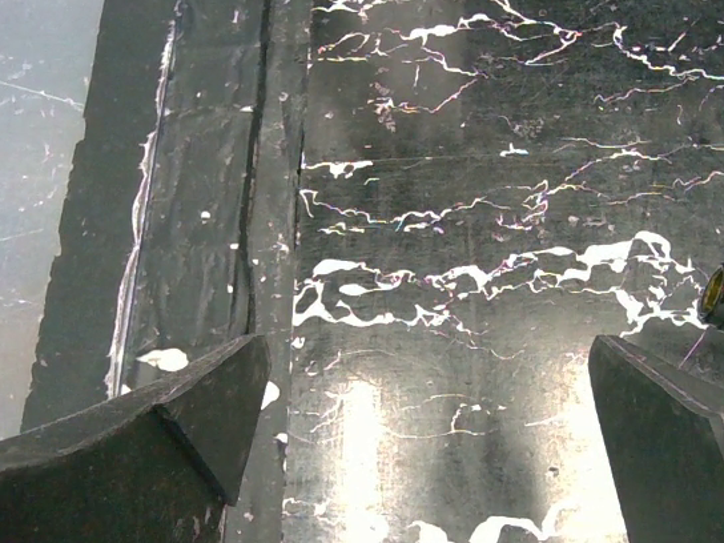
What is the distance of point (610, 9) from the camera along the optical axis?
14.03 inches

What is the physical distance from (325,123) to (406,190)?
7.3cm

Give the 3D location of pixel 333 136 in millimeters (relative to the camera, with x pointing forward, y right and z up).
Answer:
(371, -17, 86)

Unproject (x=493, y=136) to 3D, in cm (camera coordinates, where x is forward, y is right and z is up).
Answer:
(34.8, 8.1, 8.3)

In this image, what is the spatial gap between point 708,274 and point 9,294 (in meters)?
0.416

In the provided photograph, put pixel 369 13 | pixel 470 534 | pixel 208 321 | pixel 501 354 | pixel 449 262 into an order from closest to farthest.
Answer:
pixel 470 534
pixel 501 354
pixel 449 262
pixel 208 321
pixel 369 13

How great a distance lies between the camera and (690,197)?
0.310m

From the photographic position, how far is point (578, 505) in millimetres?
278

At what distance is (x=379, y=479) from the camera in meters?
0.304

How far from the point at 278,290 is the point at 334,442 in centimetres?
9.5

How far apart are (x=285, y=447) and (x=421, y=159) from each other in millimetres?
186

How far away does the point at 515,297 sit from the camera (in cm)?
31.6

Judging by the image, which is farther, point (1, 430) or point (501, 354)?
point (1, 430)

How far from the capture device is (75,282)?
1.237 feet

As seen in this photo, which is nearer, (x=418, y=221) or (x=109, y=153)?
(x=418, y=221)

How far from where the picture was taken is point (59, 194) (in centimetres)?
40.0

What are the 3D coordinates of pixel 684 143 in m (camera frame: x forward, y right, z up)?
(0.320, 0.191, 0.076)

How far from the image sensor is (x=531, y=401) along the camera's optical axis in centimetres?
29.8

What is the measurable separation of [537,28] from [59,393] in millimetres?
368

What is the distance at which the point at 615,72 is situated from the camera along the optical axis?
1.125 ft

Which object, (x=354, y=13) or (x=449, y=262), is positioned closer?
(x=449, y=262)

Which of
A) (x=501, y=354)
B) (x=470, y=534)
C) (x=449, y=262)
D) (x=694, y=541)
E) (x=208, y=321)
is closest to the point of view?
(x=694, y=541)

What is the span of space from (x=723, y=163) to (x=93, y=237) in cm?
38.6
